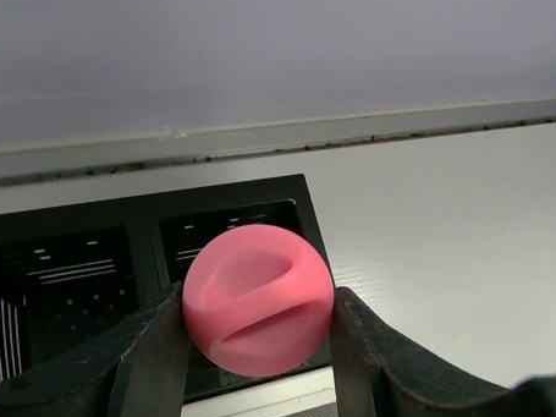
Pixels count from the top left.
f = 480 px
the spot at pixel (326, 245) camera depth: 16.0 inches
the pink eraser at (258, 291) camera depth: 4.8 inches
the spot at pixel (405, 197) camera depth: 17.4 inches
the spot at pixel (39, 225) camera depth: 9.1 inches
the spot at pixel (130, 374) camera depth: 3.3 inches
